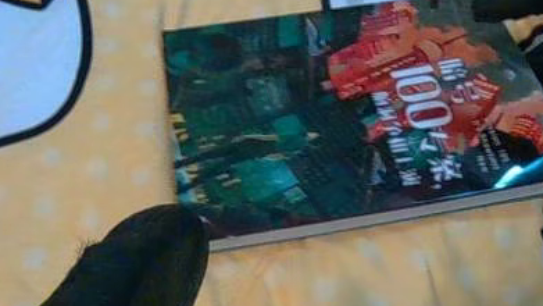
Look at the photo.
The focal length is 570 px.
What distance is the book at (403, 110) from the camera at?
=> around 30.5 cm
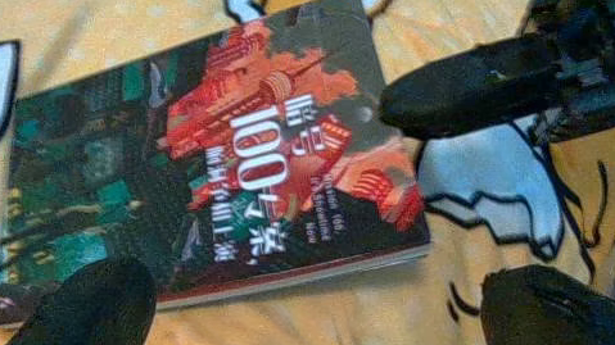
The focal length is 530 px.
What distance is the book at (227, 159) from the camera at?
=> around 25.6 cm
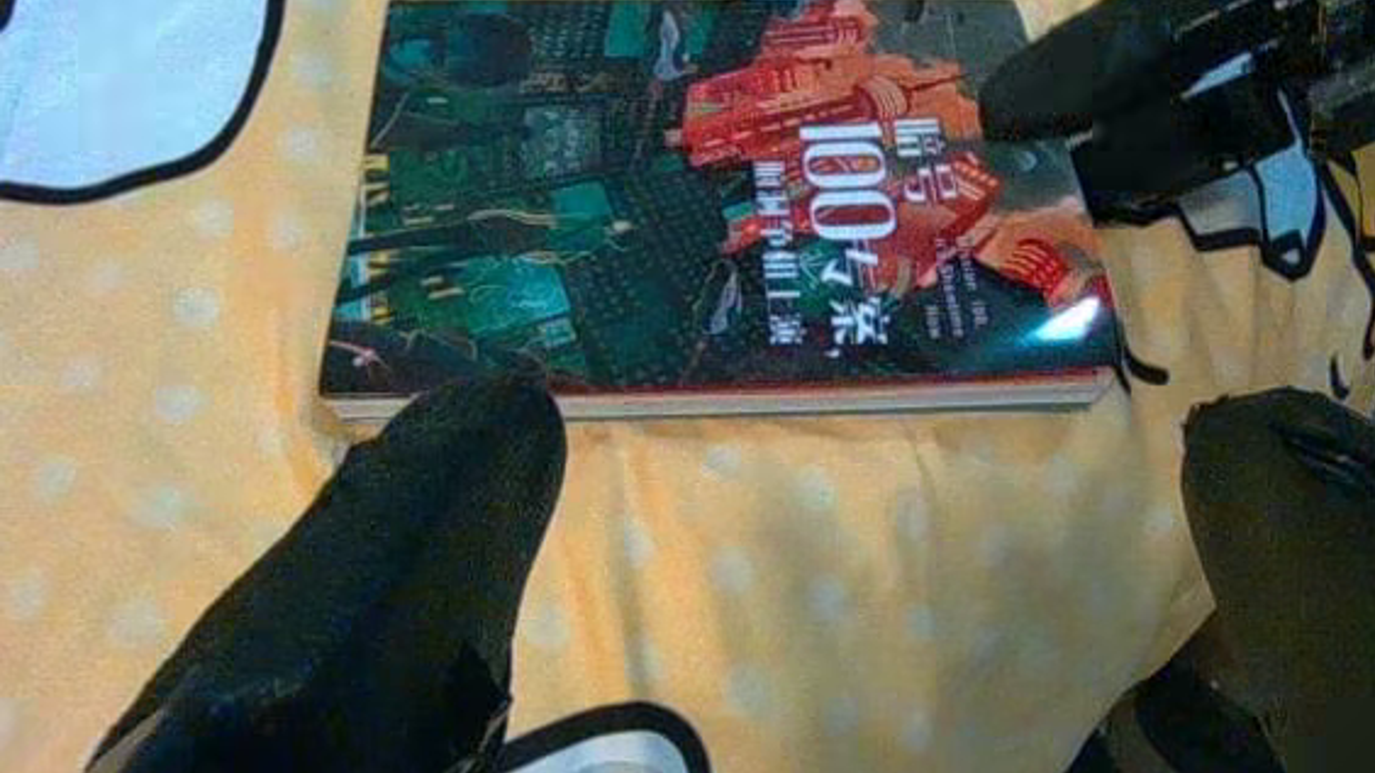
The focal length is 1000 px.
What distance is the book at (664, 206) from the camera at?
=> around 27.5 cm
